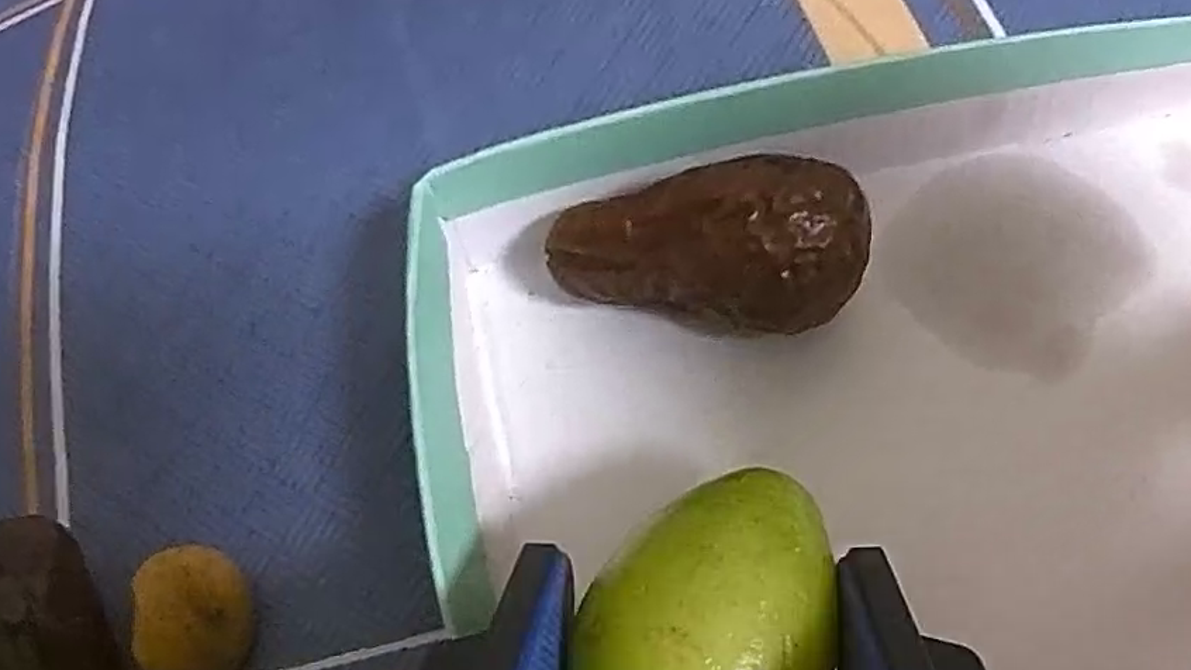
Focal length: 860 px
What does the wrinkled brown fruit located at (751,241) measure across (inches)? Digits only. 1.1
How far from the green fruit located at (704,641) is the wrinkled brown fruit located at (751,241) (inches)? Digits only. 2.7
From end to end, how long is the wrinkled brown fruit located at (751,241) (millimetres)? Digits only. 56
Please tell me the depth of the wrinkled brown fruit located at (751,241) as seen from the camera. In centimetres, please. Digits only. 14.2
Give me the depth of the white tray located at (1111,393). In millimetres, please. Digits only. 154
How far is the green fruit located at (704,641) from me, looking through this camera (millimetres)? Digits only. 95
